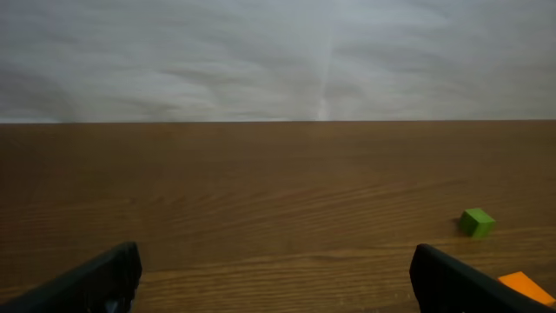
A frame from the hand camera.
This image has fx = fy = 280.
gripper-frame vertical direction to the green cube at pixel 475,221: down
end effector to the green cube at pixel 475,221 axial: 0.24 metres
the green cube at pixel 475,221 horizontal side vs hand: right
